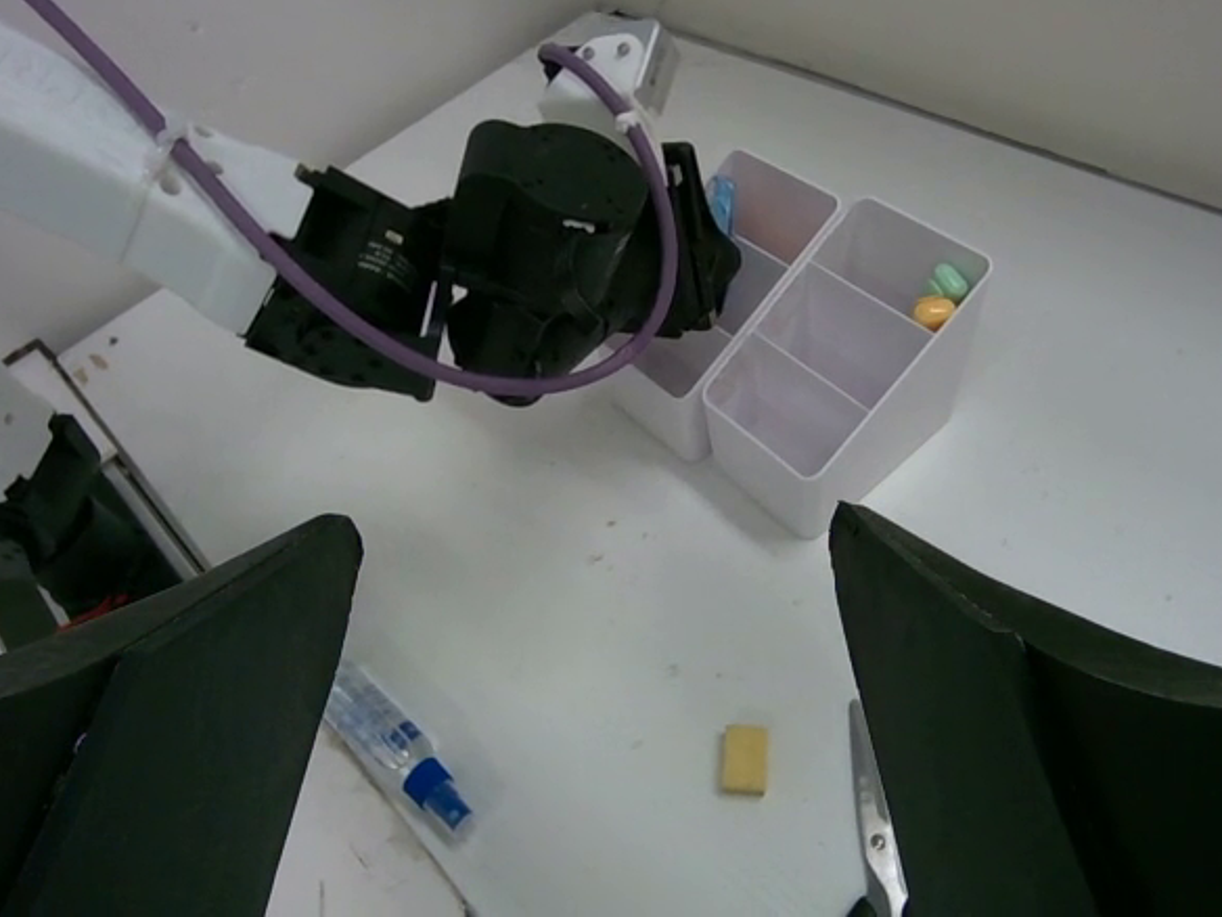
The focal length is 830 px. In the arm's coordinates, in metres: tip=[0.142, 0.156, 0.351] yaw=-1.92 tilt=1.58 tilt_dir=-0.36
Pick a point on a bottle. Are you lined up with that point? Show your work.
Bottle: pixel (392, 748)
Where the gripper would land if lowered vertically: (726, 900)
Offset right in the image ≈ -0.179 m
Offset up in the image ≈ 0.080 m
Image right, in the arm's axes = (cos(yaw), sin(yaw)) = (cos(-1.92), sin(-1.92)) = (-0.342, -0.940)
Image up, in the arm's axes = (-sin(yaw), cos(yaw)) = (0.940, -0.342)
Move = offset right * image right + offset up * image up = -0.179 * (-0.342, -0.940) + 0.080 * (0.940, -0.342) = (0.136, 0.141) m
New position = tip + move = (0.142, 0.156) + (0.136, 0.141) = (0.278, 0.297) m
Distance to move = sqrt(0.136^2 + 0.141^2) = 0.196 m
Lined up (within 0.02 m)? 0.196 >= 0.02, so no
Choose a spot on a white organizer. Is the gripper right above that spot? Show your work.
White organizer: pixel (815, 388)
Where the gripper would land if lowered vertically: (726, 900)
Offset right in the image ≈ 0.080 m
Offset up in the image ≈ 0.243 m
Image right, in the arm's axes = (cos(yaw), sin(yaw)) = (cos(-1.92), sin(-1.92)) = (-0.342, -0.940)
Image up, in the arm's axes = (-sin(yaw), cos(yaw)) = (0.940, -0.342)
Move = offset right * image right + offset up * image up = 0.080 * (-0.342, -0.940) + 0.243 * (0.940, -0.342) = (0.201, -0.158) m
New position = tip + move = (0.142, 0.156) + (0.201, -0.158) = (0.343, -0.002) m
Distance to move = sqrt(0.201^2 + (-0.158)^2) = 0.256 m
Lined up (within 0.02 m)? 0.256 >= 0.02, so no
